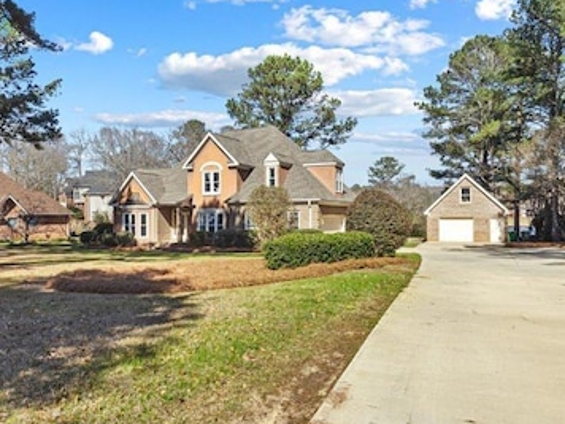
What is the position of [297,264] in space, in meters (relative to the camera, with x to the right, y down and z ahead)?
(0.38, 1.54, 14.46)

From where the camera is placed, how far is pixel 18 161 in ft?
168

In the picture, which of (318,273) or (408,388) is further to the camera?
(318,273)

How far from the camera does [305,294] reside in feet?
30.7

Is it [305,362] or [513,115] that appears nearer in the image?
[305,362]

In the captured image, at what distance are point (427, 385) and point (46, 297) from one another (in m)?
6.78

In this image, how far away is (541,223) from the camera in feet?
126

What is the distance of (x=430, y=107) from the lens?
39.8 metres

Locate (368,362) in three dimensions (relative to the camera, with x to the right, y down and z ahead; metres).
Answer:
(0.94, 1.68, 5.57)

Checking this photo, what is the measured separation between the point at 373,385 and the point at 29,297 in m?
6.61

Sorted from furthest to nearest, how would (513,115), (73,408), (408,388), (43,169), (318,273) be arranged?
(43,169)
(513,115)
(318,273)
(408,388)
(73,408)

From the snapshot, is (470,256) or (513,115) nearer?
(470,256)

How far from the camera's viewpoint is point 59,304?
789cm

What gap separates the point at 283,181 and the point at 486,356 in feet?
73.1

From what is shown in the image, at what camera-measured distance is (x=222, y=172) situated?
93.8 ft

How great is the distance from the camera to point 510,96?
36423 millimetres

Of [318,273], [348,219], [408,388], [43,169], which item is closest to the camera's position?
[408,388]

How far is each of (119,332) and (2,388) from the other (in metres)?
2.04

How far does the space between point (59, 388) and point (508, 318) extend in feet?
22.5

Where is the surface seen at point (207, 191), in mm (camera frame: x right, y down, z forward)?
(-4627, -1228, 29083)

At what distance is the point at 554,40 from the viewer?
111 feet

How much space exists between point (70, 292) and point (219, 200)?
19.3 meters

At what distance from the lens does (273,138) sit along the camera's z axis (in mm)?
31362
